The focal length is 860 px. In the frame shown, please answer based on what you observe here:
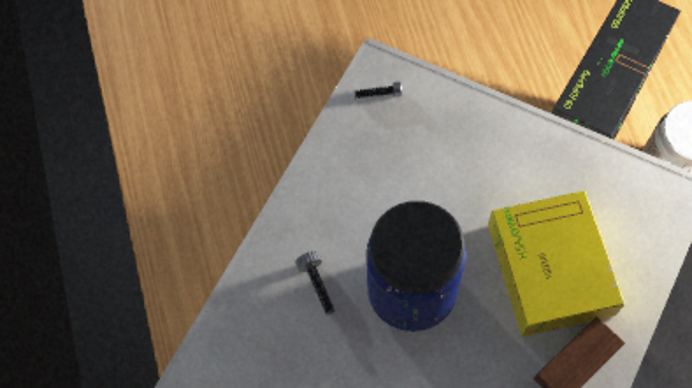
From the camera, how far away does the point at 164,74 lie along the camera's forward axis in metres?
1.128

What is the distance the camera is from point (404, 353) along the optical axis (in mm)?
623

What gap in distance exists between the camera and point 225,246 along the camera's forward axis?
3.346ft

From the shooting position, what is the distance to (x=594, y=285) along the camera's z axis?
2.003 feet

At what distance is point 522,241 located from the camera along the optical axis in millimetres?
627

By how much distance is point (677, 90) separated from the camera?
1.090 metres

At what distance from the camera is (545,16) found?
1145mm
